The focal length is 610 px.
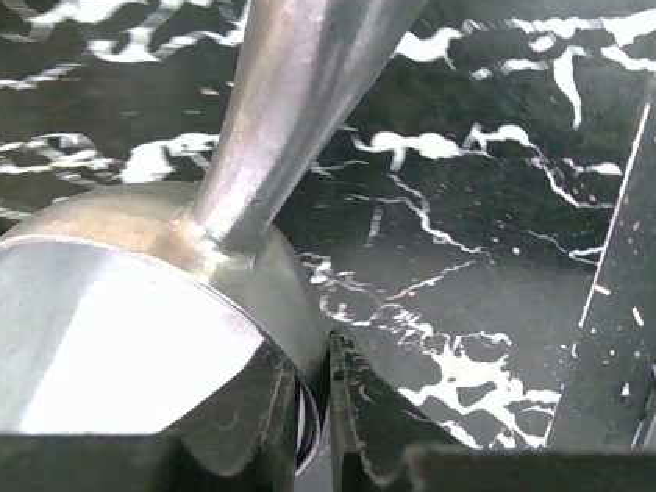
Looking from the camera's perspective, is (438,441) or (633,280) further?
(633,280)

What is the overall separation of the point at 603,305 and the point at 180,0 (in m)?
0.187

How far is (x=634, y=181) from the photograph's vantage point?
0.670ft

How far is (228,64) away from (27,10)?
83 mm

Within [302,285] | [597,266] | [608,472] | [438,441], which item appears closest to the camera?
[608,472]

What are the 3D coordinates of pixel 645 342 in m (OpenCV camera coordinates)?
(0.119, 0.036, 0.227)

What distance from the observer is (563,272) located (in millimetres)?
217

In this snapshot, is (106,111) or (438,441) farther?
(106,111)

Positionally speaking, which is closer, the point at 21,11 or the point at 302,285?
the point at 302,285

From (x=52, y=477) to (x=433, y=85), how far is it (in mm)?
191

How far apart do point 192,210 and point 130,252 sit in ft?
0.044

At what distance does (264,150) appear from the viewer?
0.095 metres

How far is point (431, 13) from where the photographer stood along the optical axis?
0.646 feet

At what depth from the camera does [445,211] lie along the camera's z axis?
0.220 m

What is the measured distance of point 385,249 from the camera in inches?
9.07

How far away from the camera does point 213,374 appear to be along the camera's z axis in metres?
0.148

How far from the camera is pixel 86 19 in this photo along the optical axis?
0.226 metres

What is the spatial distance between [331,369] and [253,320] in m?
0.020

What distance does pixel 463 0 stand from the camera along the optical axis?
0.194 meters

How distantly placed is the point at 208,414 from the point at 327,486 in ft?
0.699

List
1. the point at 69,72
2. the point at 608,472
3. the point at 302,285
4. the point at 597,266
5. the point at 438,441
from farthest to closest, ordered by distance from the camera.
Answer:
the point at 69,72 > the point at 597,266 > the point at 302,285 > the point at 438,441 > the point at 608,472

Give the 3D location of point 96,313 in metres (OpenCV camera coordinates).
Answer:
(-0.056, 0.016, 0.145)

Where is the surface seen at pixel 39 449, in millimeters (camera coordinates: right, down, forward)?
(-16, 11, 34)
